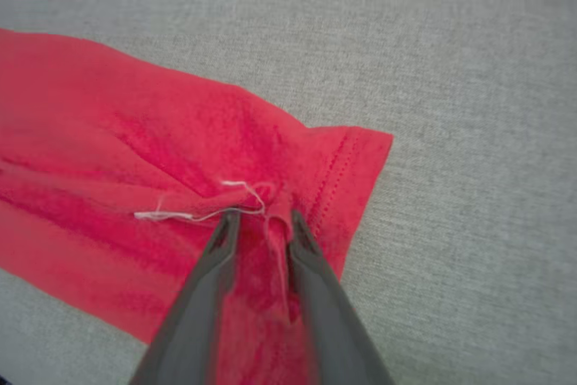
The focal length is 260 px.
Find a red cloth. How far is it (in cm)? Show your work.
Position in the image: (78, 132)
Edge pixels: (76, 306), (153, 65)
Size in pixels = sqrt((153 - 76)**2 + (306 - 65)**2) = 253 px
Real size ~ 13.5 cm
Distance from the camera = focal length * real size / size in pixels = 260 * 13.5 / 253 = 13.9 cm
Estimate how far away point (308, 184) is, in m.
0.109
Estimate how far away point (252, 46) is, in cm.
14.1
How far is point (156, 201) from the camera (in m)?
0.125
